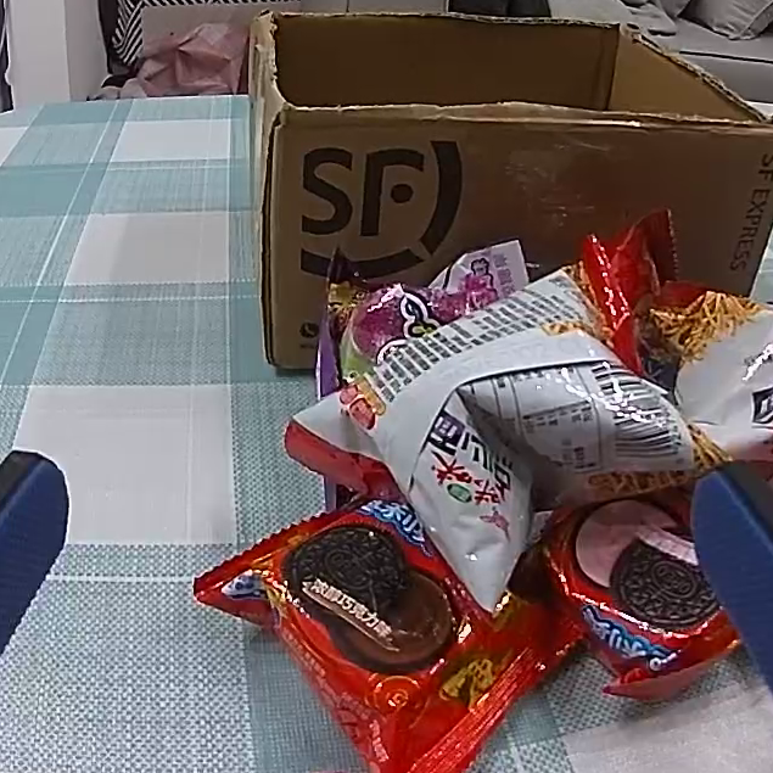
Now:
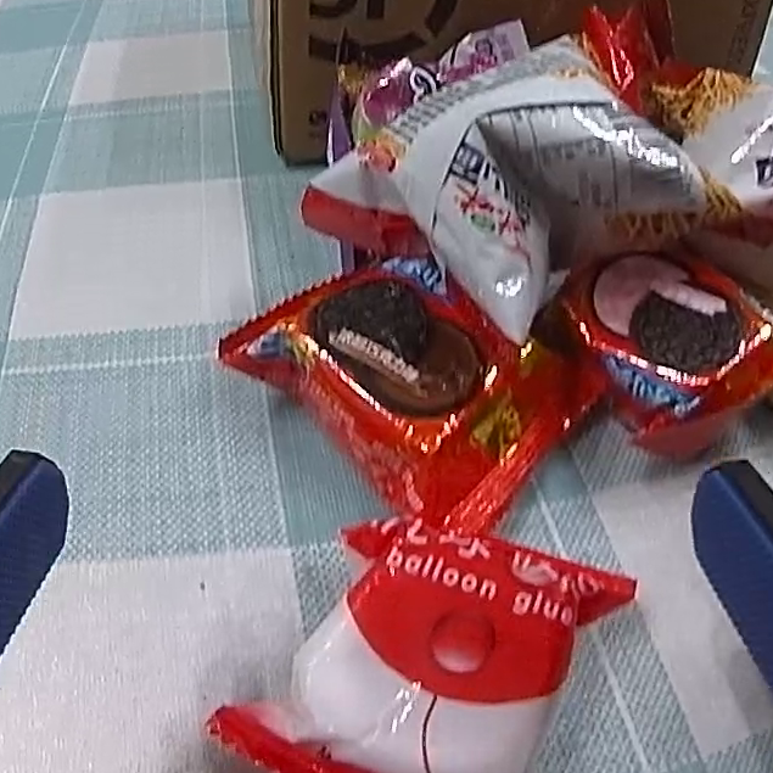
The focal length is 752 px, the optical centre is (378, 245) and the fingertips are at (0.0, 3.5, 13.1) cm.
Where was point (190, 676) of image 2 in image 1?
out of view
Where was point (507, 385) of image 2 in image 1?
[480, 640]
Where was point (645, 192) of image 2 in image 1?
[631, 454]
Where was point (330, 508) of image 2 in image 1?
[299, 744]
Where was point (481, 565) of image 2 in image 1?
out of view
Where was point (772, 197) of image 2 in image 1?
[766, 438]
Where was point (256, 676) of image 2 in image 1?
out of view
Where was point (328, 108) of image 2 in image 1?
[318, 327]
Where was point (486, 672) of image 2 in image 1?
out of view
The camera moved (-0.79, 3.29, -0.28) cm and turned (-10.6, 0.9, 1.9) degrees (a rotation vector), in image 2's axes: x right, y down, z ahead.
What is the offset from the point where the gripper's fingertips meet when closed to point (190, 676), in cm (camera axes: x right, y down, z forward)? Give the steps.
Same point in image 1: out of view, so can't triangulate
Estimated depth ~ 16.1 cm
Right of the camera ~ -4.7 cm
Down from the camera ~ 10.8 cm
Offset = (right, down, depth) - fingertips = (-4.7, 10.8, 16.1) - (0.0, 3.5, 13.1) = (-4.7, 7.3, 3.0) cm
Between the fingers? no
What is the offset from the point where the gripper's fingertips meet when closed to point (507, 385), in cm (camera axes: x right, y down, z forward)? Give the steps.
Same point in image 1: (480, 640)
Lens distortion: too large to triangulate
Estimated depth ~ 20.7 cm
Right of the camera = (x - centre x) * depth / focal length = (507 - 378) * 20.7 / 752 = 3.6 cm
Down from the camera = (y - centre y) * depth / focal length = (385 - 245) * 20.7 / 752 = 3.9 cm
Offset = (right, down, depth) - fingertips = (3.6, 3.9, 20.7) - (0.0, 3.5, 13.1) = (3.6, 0.4, 7.6) cm
Between the fingers? no
